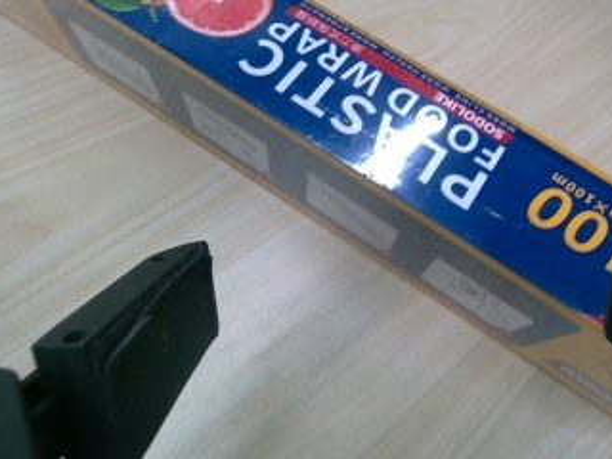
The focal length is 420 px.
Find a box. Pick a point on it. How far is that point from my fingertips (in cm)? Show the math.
Where the fingertips would meet: pixel (404, 257), depth ≈ 11.4 cm
Box: pixel (463, 199), depth ≈ 12.2 cm
Forward = object depth - fingertip depth = 12.2 - 11.4 = 0.8 cm
Right of the fingertips ≈ 1.8 cm
Down from the fingertips ≈ -1.6 cm
Total distance = √(forward² + right² + down²) = √(0.8² + 1.8² + (-1.6)²) = 2.5 cm
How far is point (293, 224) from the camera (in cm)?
16.7
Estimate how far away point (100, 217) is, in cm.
15.6
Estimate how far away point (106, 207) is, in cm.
15.8
